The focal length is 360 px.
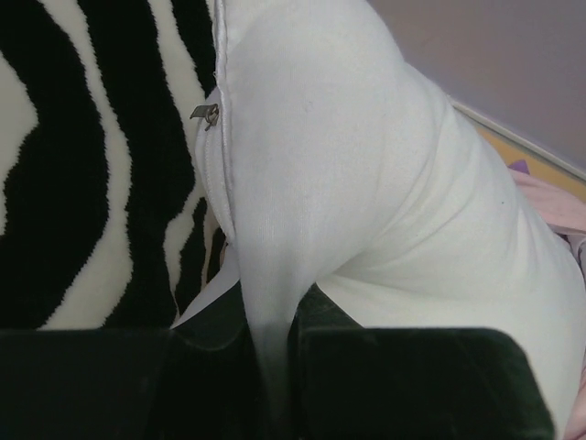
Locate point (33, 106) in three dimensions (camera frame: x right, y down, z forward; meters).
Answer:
(-0.172, -0.078, 0.232)

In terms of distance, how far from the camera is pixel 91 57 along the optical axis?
0.820 feet

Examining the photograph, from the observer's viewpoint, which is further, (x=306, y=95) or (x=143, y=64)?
(x=143, y=64)

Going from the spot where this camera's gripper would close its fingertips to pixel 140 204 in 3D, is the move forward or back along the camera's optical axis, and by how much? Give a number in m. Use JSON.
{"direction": "forward", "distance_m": 0.111}

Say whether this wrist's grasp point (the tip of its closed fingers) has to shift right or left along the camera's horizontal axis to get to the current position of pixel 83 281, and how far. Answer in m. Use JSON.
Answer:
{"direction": "left", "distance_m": 0.135}

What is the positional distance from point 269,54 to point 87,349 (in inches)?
3.91

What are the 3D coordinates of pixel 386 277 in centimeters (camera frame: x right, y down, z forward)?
(3.7, 2.1, 14.7)

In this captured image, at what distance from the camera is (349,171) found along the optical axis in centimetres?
11.0

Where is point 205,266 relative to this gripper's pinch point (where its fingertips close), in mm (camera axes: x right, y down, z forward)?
(-76, 21, 177)

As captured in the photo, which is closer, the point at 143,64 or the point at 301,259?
the point at 301,259

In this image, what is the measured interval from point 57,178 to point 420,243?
22.9 centimetres

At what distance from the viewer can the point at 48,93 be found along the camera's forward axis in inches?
9.32

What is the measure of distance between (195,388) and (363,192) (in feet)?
0.27

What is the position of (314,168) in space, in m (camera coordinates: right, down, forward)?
(0.005, -0.016, 0.103)

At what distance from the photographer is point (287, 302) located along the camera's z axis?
9.2cm

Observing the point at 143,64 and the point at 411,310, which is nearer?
the point at 411,310

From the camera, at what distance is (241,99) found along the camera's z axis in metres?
0.11

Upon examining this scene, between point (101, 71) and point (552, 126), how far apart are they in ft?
2.32

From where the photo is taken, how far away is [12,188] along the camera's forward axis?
0.728 ft

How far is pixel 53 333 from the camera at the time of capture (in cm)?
3.4

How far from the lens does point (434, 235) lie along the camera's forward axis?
14.3cm

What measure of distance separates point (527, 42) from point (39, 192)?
593 mm

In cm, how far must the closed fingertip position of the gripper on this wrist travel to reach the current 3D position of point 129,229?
15.6

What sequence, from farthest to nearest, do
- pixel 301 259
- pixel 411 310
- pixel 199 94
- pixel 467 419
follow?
pixel 199 94 > pixel 411 310 > pixel 301 259 > pixel 467 419

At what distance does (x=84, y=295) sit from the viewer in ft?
0.78

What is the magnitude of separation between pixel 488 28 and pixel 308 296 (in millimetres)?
538

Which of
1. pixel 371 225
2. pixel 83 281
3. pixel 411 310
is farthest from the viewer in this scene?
pixel 83 281
